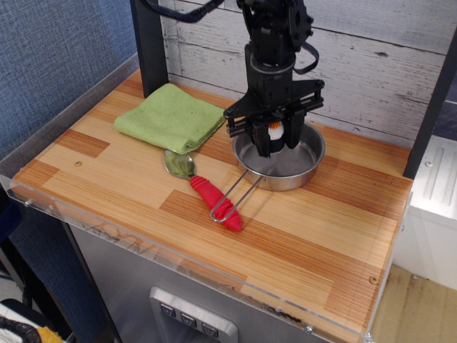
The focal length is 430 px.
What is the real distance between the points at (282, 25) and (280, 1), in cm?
3.8
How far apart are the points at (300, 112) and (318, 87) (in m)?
0.028
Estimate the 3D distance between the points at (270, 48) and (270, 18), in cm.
2.4
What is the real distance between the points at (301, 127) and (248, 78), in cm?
7.3
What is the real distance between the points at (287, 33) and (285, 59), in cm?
2.3
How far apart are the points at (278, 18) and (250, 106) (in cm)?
8.5
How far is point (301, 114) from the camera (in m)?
0.423
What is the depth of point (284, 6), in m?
0.323
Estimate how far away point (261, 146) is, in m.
0.437
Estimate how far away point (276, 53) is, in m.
0.359
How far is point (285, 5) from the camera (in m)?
0.323
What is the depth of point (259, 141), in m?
0.429
